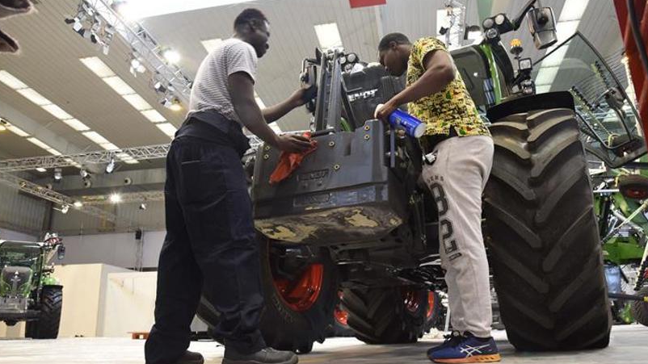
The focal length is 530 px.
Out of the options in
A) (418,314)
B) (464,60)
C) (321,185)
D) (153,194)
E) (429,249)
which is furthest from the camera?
(153,194)

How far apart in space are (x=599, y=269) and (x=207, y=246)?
156cm

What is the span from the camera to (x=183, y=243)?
7.42ft

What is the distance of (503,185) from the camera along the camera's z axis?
219cm

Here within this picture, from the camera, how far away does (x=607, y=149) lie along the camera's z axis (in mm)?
3862

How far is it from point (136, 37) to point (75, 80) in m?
3.70

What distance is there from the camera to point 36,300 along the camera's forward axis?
10.0 metres

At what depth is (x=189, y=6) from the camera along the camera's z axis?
9.86m

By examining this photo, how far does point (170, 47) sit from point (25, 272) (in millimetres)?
5263

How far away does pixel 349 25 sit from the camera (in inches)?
421

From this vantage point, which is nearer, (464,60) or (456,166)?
(456,166)

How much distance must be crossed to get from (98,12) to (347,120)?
27.5 ft

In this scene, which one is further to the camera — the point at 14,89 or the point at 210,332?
the point at 14,89

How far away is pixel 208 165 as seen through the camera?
6.64 feet

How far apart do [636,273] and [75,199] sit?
2003cm

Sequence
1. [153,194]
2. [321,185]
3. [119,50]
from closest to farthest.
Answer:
[321,185] → [119,50] → [153,194]

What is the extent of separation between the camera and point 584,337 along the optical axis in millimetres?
2205

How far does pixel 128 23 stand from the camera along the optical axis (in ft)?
33.8

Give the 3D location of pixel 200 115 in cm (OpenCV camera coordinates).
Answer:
(-49, -26, 212)

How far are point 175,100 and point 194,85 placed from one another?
35.0ft

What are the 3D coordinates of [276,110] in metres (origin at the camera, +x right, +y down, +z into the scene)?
(-0.23, -0.35, 2.62)

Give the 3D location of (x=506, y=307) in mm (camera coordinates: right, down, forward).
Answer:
(743, 514, 2172)
